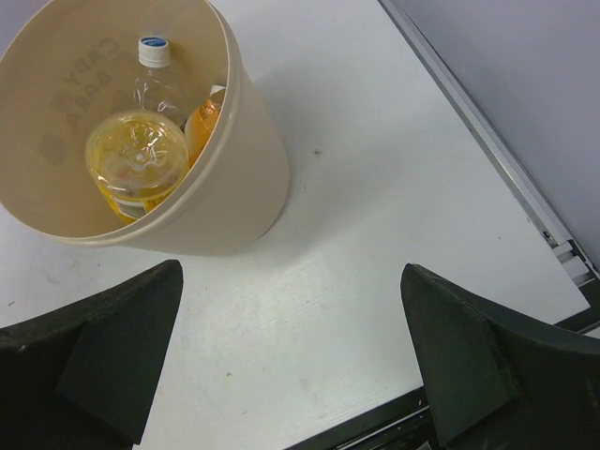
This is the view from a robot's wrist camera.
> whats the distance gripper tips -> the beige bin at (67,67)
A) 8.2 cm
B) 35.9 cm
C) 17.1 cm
B
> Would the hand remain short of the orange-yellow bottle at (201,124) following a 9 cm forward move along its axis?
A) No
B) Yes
B
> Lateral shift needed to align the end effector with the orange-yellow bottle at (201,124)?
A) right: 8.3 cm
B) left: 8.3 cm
B
